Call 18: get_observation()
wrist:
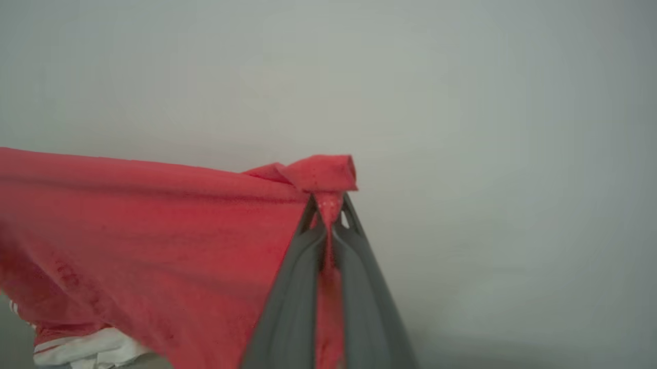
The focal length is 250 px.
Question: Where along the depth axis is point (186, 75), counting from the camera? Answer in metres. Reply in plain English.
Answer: Its depth is about 0.24 metres.

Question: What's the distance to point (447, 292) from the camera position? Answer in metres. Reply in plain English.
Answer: It's 0.32 metres away.

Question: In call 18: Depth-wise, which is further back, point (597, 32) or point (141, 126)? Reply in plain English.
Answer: Point (141, 126) is further away.

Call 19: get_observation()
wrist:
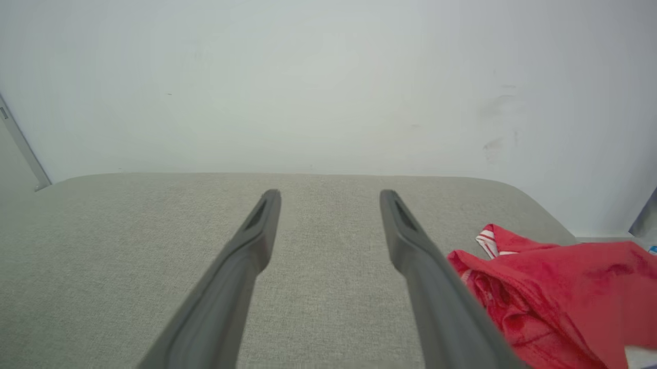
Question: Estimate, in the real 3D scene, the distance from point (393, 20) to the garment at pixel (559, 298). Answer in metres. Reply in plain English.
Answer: Roughly 0.58 metres in a straight line.

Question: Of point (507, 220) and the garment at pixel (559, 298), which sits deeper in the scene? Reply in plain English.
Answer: Point (507, 220) is further away.

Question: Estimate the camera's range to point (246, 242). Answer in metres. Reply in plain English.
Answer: It's 0.08 metres away.

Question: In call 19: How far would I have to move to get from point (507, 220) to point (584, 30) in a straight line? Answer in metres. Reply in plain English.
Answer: approx 0.50 metres

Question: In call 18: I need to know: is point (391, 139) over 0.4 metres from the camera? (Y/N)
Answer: N.

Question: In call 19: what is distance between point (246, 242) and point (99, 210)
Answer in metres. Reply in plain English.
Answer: Approximately 0.54 metres.

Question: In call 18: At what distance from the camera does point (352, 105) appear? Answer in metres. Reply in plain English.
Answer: I'd estimate 0.23 metres.

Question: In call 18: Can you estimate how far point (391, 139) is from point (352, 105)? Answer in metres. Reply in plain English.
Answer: 0.05 metres or so.

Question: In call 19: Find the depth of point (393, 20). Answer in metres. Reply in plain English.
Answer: Roughly 0.56 metres from the viewpoint.

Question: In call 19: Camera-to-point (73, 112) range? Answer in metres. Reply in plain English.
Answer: Roughly 0.73 metres from the viewpoint.

